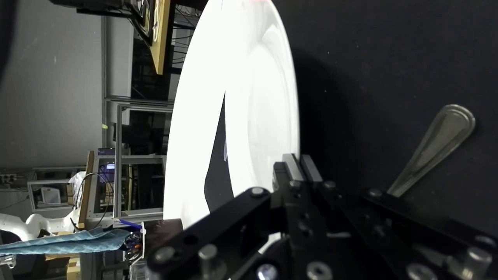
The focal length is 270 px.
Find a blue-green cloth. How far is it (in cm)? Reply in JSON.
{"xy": [66, 242], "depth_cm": 141.6}
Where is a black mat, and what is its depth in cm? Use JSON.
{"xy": [389, 58], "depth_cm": 17.0}
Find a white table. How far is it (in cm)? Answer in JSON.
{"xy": [191, 136], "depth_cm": 64.3}
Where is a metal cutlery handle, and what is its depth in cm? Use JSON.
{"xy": [430, 147], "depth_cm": 14.5}
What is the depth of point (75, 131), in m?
3.929
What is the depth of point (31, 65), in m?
3.443
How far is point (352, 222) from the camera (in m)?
0.094
